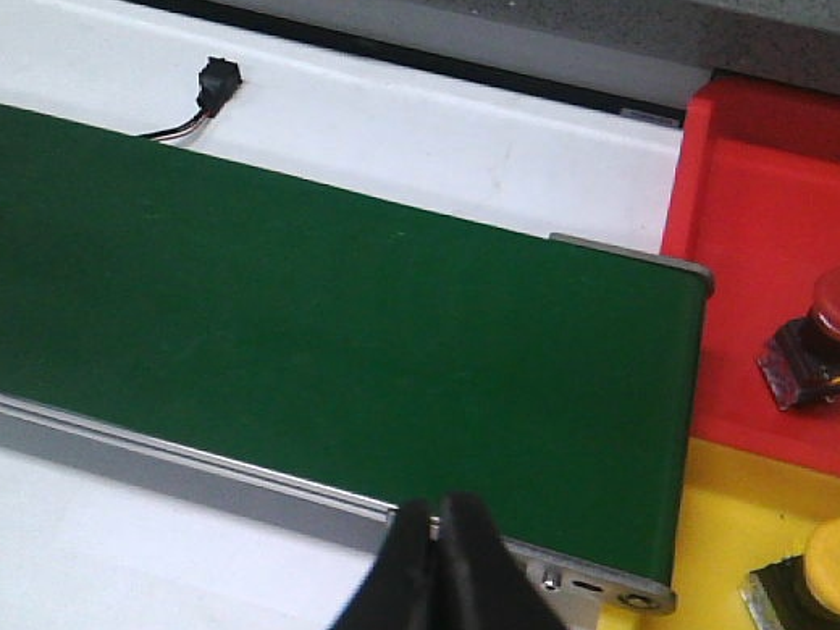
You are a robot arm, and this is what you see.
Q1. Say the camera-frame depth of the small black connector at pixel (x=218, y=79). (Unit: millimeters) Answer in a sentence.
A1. From the lens, the small black connector at pixel (x=218, y=79) is about 519 millimeters away.

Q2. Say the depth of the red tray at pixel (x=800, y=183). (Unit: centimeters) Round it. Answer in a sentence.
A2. In this image, the depth of the red tray at pixel (x=800, y=183) is roughly 49 centimeters.

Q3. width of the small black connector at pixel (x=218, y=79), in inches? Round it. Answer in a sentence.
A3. The width of the small black connector at pixel (x=218, y=79) is 1 inch.

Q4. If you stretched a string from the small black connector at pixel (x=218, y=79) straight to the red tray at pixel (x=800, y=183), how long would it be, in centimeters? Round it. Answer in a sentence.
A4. Measured point to point, the small black connector at pixel (x=218, y=79) and the red tray at pixel (x=800, y=183) are 37 centimeters apart.

